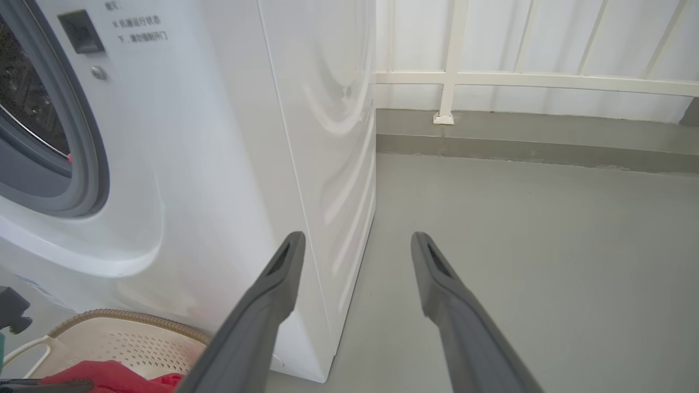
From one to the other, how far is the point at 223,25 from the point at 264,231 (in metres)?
0.12

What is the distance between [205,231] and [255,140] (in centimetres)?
9.4

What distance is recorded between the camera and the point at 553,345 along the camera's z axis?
1.488 feet

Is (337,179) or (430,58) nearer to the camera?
(337,179)

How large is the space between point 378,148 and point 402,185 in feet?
0.81

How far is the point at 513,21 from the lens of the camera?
0.88 metres

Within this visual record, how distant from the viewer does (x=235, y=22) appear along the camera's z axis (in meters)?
0.13

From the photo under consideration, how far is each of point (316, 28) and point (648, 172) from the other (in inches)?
46.62

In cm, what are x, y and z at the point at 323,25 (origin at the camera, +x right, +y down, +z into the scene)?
(-2.3, -17.3, 23.7)

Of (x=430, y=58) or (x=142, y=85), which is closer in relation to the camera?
(x=142, y=85)

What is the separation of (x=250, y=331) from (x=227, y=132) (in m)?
0.12

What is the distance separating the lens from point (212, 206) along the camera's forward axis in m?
0.19

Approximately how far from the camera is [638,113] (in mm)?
964

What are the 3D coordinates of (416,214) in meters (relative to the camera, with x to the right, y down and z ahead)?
(0.187, -0.010, 0.744)

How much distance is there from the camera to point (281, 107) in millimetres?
184

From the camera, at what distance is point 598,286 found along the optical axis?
0.54 meters

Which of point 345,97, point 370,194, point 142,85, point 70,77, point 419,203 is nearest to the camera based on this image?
point 142,85

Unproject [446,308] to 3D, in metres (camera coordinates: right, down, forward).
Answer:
(0.028, 0.025, 0.075)

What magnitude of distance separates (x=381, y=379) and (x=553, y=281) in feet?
1.38

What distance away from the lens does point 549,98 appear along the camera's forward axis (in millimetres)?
1023

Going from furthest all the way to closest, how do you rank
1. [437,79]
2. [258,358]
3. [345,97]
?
[437,79]
[345,97]
[258,358]

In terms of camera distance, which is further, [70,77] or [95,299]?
[95,299]

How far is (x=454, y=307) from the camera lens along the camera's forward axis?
73 mm
